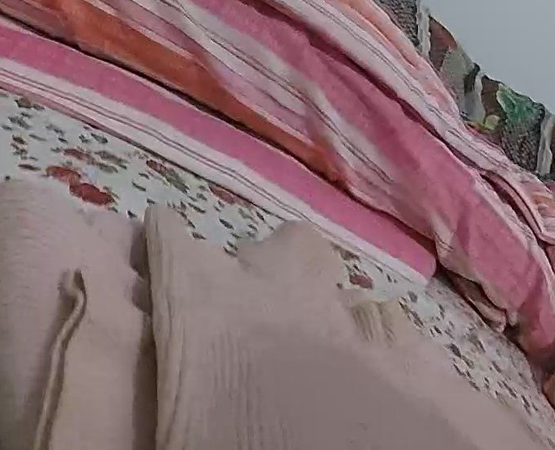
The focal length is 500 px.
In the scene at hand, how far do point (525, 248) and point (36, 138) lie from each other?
567mm

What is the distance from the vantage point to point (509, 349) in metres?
0.649

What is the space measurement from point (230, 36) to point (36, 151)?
221 millimetres

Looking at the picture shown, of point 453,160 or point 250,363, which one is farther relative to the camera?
point 453,160

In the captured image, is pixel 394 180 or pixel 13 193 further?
pixel 394 180

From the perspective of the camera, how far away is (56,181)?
236 millimetres

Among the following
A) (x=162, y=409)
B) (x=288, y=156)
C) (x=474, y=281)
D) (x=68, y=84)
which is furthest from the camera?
(x=474, y=281)

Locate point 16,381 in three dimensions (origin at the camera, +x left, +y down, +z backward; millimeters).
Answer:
(59, 35, -99)

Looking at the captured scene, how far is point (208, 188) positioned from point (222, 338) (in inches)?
8.67

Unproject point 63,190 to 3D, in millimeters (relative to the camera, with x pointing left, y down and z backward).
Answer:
(104, -20, -232)

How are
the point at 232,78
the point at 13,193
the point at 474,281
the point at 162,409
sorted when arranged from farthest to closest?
the point at 474,281 > the point at 232,78 > the point at 13,193 > the point at 162,409

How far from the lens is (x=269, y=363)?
166mm

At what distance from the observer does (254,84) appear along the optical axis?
43.6 centimetres

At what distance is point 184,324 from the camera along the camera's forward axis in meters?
0.146

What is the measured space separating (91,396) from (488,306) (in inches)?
24.80

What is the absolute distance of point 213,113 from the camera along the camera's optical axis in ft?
1.486

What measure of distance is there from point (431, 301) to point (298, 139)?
0.210 m

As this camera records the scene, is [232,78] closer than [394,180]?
Yes

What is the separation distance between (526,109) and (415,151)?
34.7cm

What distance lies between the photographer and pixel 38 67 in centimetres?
33.6

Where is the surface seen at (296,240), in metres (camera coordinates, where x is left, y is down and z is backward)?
(-0.011, 0.009, -0.302)

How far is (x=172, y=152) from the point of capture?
36.4 cm

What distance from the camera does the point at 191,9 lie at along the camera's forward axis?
0.395 m
